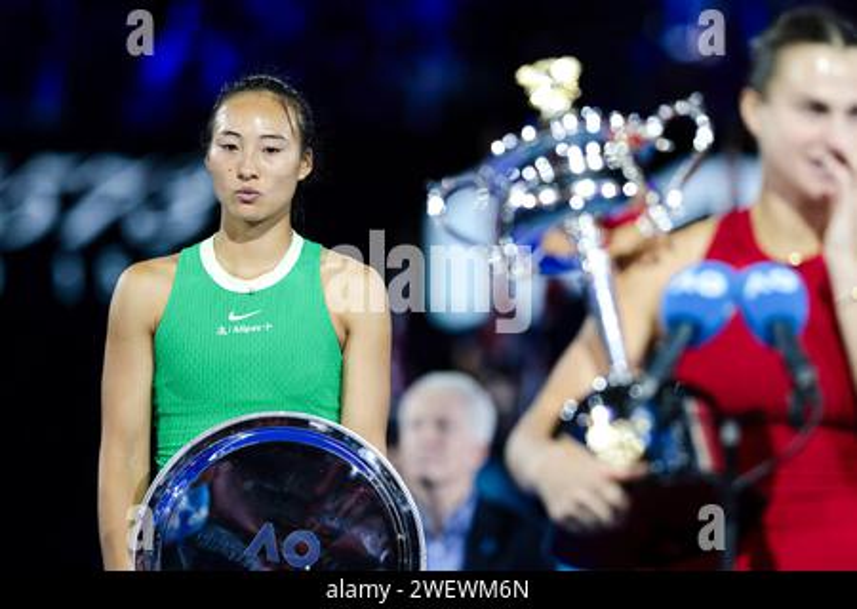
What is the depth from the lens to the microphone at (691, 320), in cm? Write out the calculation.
Edge pixels: (732, 293), (636, 392)
Real span parallel to the image plane ≈ 23.2 cm
Span in the image = √((732 − 636)² + (392 − 293)²) = 138 px
Focal length ≈ 3040 px
Distance = focal length × real span ÷ span in the image = 3040 × 23.2 ÷ 138 = 511.1 cm
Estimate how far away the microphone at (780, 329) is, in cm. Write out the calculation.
Edge pixels: (754, 264), (818, 409)
Real span parallel to the image plane ≈ 26.2 cm
Span in the image = √((818 − 754)² + (409 − 264)²) = 158 px
Distance = focal length × real span ÷ span in the image = 3040 × 26.2 ÷ 158 = 504.1 cm
